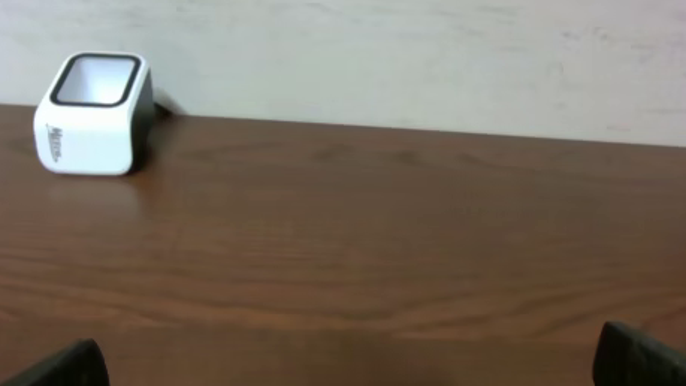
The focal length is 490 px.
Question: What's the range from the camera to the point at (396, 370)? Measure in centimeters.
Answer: about 30 centimeters

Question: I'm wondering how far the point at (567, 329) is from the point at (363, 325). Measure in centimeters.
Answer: about 14 centimeters

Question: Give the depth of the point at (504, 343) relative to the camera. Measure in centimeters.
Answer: about 32 centimeters

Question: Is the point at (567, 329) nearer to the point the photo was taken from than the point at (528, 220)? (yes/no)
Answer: yes

